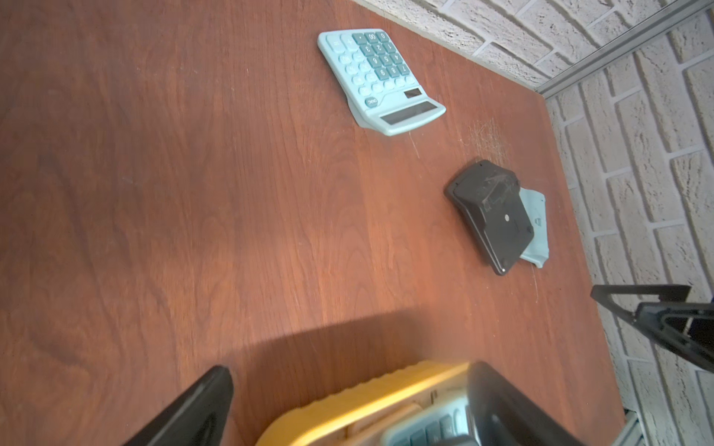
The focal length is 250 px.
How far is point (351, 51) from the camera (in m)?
0.306
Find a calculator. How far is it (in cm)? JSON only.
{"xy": [390, 104], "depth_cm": 30.6}
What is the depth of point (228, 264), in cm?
21.0
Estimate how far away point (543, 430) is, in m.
0.059
